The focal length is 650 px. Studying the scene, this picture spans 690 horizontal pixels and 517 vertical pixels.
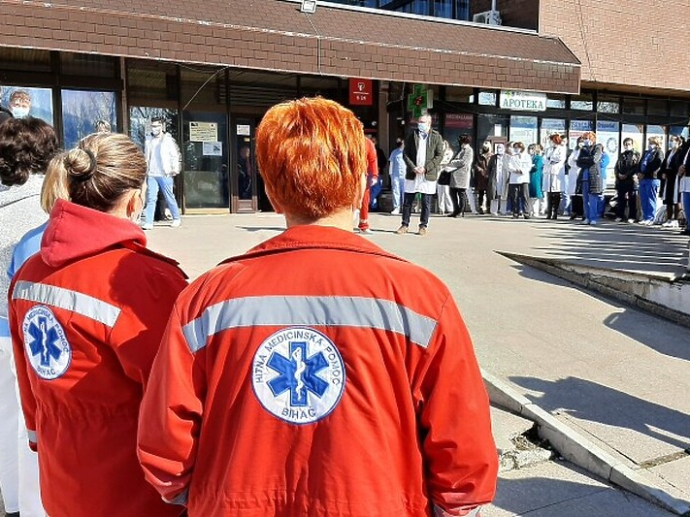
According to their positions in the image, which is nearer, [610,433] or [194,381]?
[194,381]

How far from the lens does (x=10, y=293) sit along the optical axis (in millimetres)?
2169

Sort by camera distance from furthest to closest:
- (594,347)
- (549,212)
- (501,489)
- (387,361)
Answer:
(549,212)
(594,347)
(501,489)
(387,361)

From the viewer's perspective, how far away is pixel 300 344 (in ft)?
4.71

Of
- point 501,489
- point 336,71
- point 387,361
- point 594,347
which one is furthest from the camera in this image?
point 336,71

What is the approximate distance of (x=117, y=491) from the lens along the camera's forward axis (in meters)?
1.82

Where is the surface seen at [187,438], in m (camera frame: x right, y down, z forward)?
(-0.36, 0.41, 1.50)

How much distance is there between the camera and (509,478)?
3885mm

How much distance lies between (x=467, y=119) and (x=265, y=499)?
1593cm

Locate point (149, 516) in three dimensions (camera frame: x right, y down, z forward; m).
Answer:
(-0.54, 0.72, 1.82)

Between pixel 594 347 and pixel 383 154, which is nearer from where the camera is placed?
pixel 594 347

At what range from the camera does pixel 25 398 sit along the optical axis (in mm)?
2144

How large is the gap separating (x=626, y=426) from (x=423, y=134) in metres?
5.81

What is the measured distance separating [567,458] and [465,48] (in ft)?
35.8

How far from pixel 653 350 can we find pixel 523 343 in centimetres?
124

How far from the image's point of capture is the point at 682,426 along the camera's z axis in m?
4.48

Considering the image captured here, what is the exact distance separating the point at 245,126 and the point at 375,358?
43.8ft

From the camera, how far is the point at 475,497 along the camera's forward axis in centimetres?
148

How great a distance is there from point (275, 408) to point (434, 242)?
7.64 metres

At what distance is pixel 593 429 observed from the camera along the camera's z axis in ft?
14.4

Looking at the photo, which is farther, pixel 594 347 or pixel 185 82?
pixel 185 82

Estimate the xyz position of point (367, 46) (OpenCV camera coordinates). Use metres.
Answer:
(0.42, -3.96, 12.12)

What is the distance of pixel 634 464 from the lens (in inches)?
156
